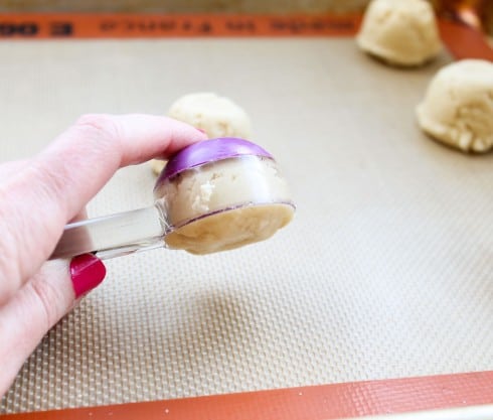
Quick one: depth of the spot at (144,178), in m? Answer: 0.381 m
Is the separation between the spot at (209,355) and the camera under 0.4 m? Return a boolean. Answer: true
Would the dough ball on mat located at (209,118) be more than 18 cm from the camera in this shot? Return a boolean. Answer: true
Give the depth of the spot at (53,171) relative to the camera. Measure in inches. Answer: 10.2 in
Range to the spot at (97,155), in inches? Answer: 10.7 in
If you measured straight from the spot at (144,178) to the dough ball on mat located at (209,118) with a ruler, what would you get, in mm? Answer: 36 mm
